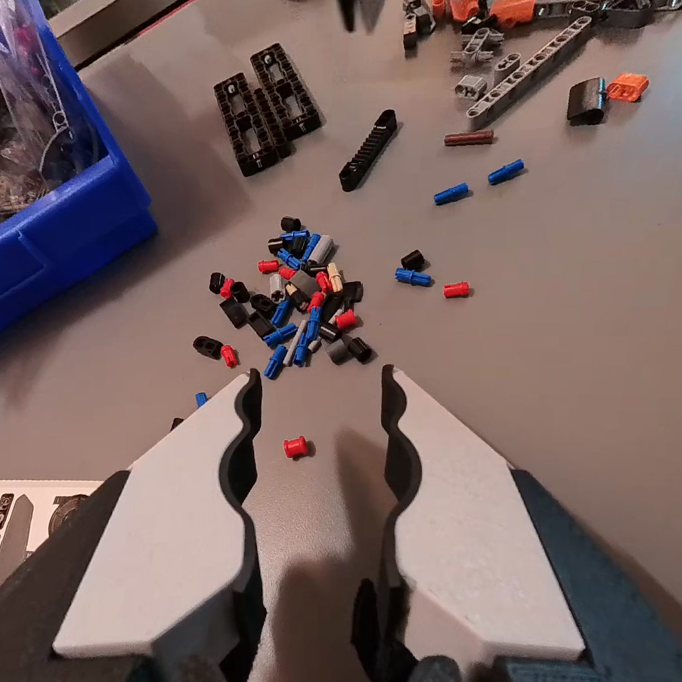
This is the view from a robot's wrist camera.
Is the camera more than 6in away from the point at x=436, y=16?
Yes
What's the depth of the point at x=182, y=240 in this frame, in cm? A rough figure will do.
Roughly 28cm.
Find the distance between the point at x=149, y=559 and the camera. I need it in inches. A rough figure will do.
Close to 3in.
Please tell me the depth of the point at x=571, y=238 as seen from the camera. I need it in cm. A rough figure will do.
Looks like 21cm.
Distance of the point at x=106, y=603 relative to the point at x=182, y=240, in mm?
Roughly 245mm.
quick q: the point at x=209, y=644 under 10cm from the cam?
Yes
